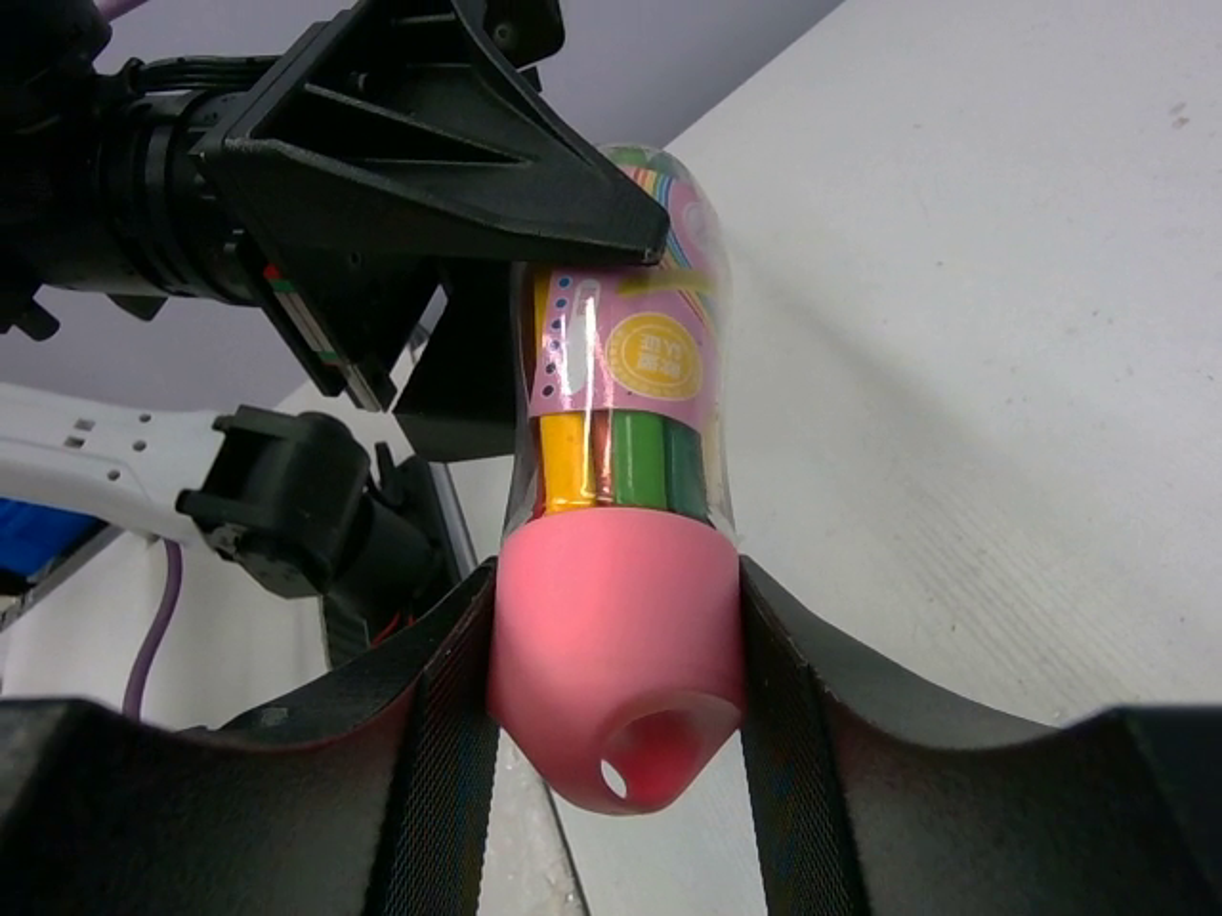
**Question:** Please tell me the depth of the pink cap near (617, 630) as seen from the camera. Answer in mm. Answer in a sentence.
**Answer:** The estimated depth of the pink cap near (617, 630) from the camera is 108 mm.

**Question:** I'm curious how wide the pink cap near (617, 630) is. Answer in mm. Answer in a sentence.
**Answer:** Side to side, the width of the pink cap near (617, 630) is about 39 mm.

